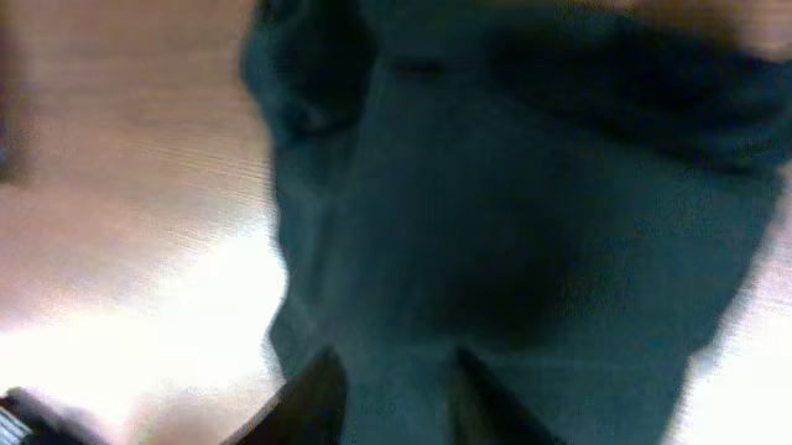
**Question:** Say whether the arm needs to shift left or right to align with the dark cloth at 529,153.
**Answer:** right

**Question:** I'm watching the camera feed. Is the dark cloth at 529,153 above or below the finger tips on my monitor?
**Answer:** above

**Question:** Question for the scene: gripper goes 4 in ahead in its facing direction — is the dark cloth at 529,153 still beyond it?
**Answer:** no

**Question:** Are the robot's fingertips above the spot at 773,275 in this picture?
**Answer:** no

